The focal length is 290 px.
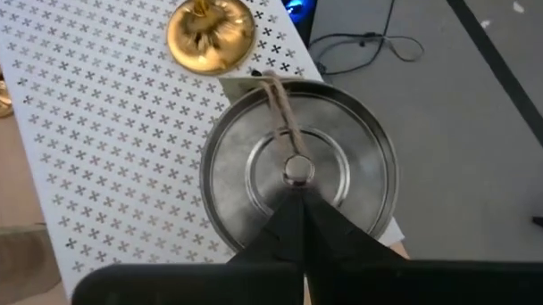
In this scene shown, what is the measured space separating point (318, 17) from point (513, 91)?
89.9 centimetres

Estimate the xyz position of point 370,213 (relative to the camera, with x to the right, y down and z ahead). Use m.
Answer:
(0.039, 0.024, 0.115)

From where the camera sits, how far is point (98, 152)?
8.21 inches

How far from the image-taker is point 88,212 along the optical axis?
200mm

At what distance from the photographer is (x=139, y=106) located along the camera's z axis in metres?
0.215

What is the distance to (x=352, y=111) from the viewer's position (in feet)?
0.397

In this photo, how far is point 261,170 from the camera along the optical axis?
11.7 cm

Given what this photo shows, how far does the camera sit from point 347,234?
0.232 ft

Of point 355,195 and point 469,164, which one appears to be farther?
point 469,164

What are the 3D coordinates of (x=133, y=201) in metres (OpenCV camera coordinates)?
(-0.096, 0.034, 0.201)

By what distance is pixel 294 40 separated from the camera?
0.218 m

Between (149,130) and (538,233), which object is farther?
(538,233)

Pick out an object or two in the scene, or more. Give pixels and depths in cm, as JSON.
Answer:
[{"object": "rack", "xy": [107, 134], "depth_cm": 21.1}]

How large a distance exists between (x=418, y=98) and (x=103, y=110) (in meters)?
1.277

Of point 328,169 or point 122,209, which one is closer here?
point 328,169

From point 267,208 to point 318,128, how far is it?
0.038 m

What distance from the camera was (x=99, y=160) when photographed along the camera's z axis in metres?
0.208

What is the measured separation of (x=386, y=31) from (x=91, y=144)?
1369 millimetres
